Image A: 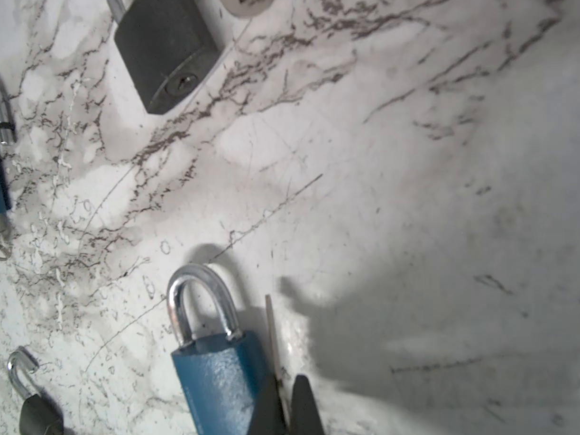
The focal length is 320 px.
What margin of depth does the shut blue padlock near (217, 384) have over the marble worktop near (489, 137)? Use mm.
That's about 38 mm.
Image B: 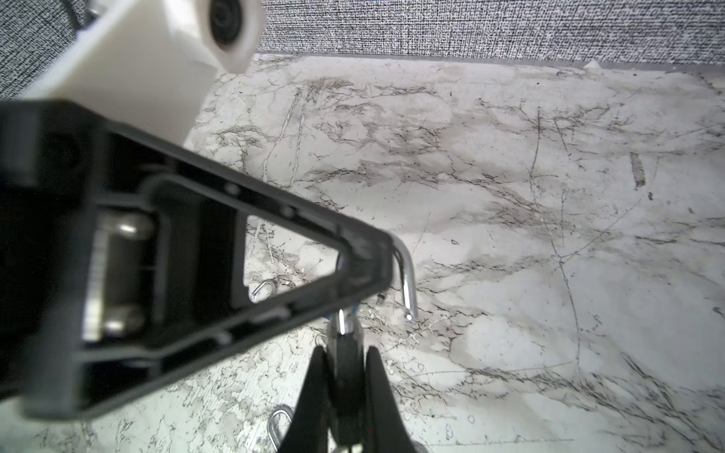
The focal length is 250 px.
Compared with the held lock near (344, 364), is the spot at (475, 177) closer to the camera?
No
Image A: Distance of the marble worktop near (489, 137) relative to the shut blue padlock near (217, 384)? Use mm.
Estimated: 106 mm.
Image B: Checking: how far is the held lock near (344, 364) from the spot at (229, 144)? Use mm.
Roughly 462 mm in a straight line.
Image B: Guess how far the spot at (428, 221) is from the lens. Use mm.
Somewhere near 305 mm.
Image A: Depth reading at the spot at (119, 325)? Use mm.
Looks like 157 mm.
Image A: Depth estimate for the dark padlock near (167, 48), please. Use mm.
The depth is 96 mm.
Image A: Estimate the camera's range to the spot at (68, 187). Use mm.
Estimated at 157 mm.
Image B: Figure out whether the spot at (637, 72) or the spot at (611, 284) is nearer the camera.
Going with the spot at (611, 284).
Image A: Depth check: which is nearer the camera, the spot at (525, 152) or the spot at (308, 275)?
It looks like the spot at (525, 152) is nearer.
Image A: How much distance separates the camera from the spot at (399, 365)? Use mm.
It's roughly 91 mm from the lens.
